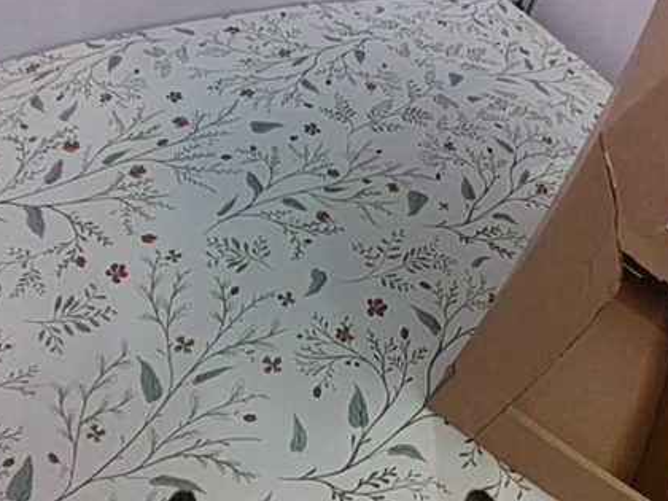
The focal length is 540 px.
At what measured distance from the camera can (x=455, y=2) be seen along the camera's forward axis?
0.766m

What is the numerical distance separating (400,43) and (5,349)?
55.8cm

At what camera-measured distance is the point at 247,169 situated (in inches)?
18.57

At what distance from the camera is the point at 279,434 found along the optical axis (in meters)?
0.337

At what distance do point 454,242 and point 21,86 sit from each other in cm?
46.3

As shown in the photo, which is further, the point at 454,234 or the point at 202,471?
the point at 454,234

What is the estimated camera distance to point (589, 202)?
0.631 ft

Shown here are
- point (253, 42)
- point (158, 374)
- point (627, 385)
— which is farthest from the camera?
point (253, 42)

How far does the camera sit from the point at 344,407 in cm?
35.7

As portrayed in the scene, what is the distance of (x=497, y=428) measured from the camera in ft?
1.078

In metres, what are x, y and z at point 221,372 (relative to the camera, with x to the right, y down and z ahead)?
(-0.076, 0.083, 0.356)

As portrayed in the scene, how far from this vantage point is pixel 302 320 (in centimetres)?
39.2

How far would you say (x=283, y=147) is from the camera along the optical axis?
49.6cm

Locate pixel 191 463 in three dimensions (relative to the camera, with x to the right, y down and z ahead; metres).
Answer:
(-0.089, 0.134, 0.315)

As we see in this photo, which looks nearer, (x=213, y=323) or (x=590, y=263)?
(x=590, y=263)

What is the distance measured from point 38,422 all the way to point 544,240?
0.317m

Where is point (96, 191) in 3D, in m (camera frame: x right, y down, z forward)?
(-0.200, -0.049, 0.425)

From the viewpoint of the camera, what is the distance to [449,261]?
17.73 inches

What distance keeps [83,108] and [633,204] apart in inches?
19.11

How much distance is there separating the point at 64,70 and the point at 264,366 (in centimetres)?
39.1

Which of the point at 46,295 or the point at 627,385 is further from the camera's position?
the point at 627,385

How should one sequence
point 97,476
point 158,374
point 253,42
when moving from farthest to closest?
point 253,42 > point 158,374 > point 97,476

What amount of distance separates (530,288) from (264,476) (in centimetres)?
20.0
